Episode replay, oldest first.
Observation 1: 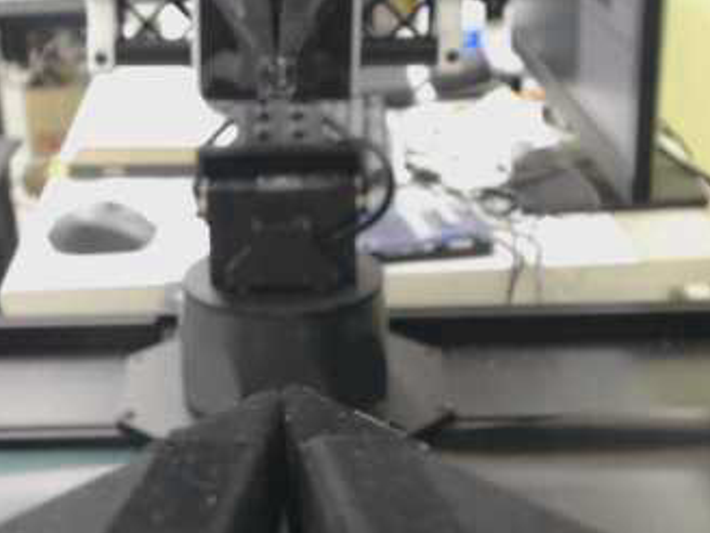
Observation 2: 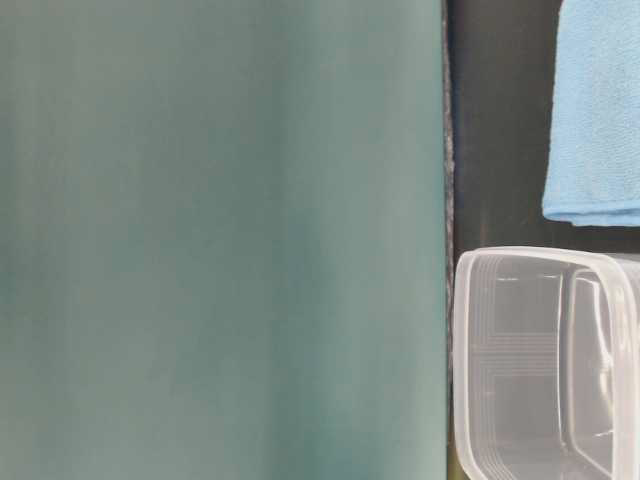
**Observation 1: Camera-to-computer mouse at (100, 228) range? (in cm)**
115 centimetres

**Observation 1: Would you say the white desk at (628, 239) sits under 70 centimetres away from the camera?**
Nope

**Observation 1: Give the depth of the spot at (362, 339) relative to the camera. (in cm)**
73 centimetres

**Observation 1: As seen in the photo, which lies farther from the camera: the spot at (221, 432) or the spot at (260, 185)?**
The spot at (260, 185)

